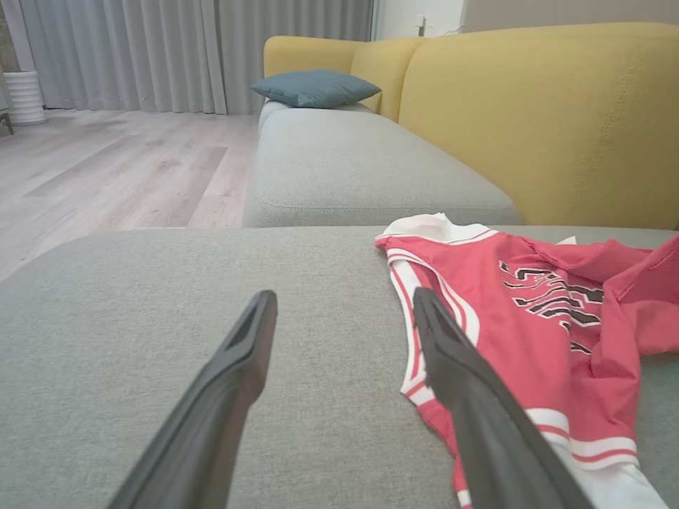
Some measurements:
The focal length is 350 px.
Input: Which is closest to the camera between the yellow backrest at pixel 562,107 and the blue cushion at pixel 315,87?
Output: yellow backrest
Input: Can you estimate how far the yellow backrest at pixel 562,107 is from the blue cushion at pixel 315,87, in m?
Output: 1.20
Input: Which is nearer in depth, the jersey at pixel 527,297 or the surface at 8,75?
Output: jersey at pixel 527,297
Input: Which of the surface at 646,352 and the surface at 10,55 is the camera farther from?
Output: surface at 10,55
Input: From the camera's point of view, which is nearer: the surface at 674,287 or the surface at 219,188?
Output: surface at 674,287
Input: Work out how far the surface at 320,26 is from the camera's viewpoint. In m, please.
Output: 3.29
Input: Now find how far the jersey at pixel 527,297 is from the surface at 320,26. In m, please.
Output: 3.72
